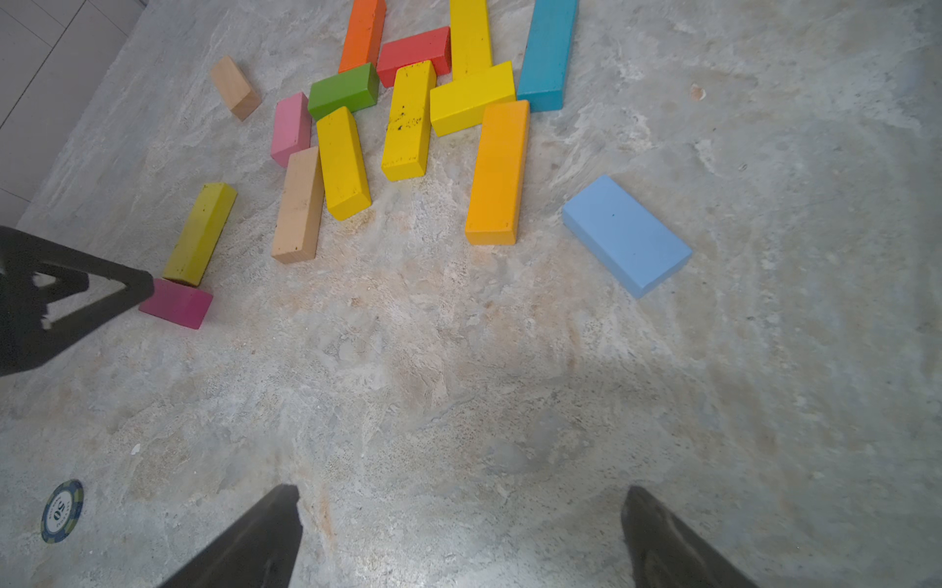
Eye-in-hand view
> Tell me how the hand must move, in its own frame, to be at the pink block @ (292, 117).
left by 15.1 cm, then up by 10.1 cm, then forward by 27.5 cm
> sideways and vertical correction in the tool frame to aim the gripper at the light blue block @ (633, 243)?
right by 8.7 cm, then up by 4.2 cm
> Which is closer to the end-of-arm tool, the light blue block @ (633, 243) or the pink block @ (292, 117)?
the light blue block
